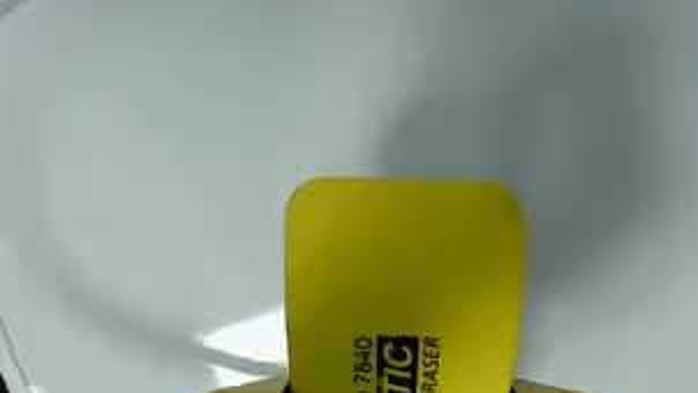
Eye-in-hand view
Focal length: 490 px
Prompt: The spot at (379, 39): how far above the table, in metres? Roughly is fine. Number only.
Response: 0.00

